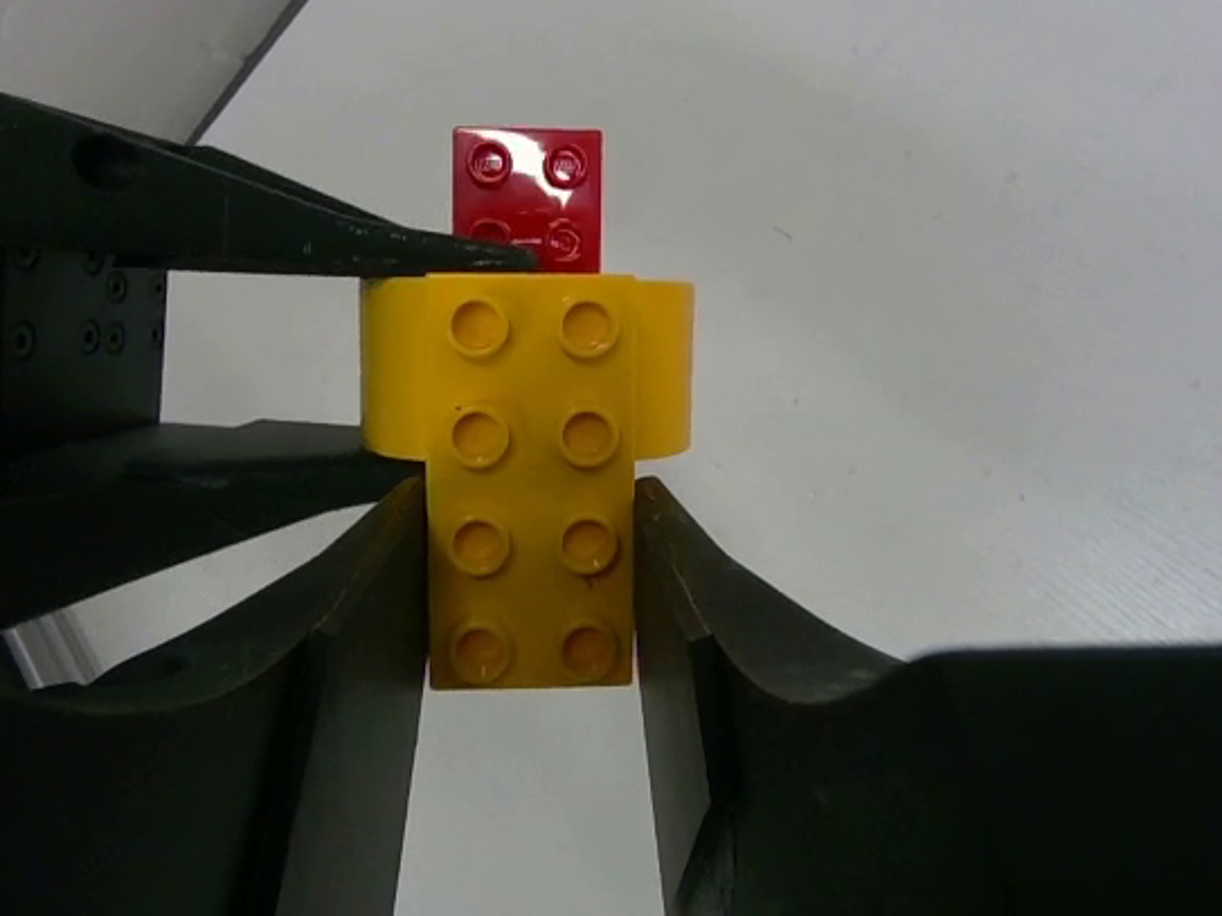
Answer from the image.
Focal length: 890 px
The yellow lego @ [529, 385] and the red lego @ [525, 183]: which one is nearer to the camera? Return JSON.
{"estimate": "yellow lego"}

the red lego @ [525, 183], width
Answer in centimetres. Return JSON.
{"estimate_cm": 3.0}

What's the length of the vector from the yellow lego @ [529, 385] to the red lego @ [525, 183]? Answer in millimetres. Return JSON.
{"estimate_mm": 61}

